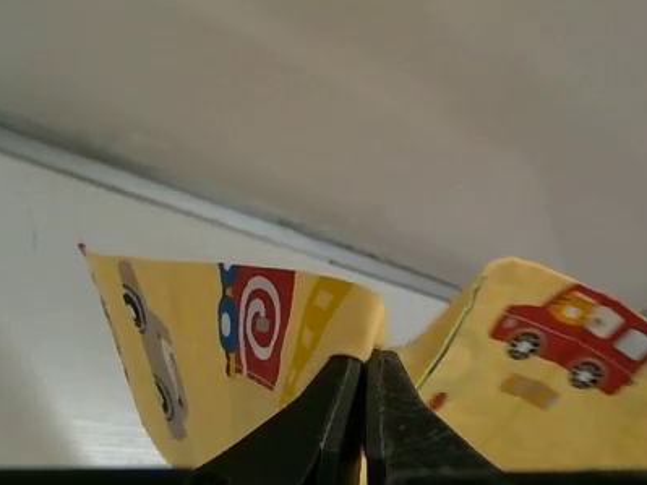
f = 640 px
(1) Any idea how far the surface at column 631, row 242 is from the surface at column 569, row 146? (Unit: inches)
Solution: About 9.5 inches.
(2) Guess how far the surface at column 544, row 38 is from the lens. (Unit: inches)
Solution: About 19.1 inches.
(3) depth from camera for the surface at column 206, row 242
(Unit: inches)
Solution: About 24.1 inches.
(4) is the surface at column 33, row 38 behind the surface at column 569, row 146 depth-wise
Solution: No.
(5) Judge whether the surface at column 60, row 341 lies more than 9 inches away from the camera.
Solution: Yes.
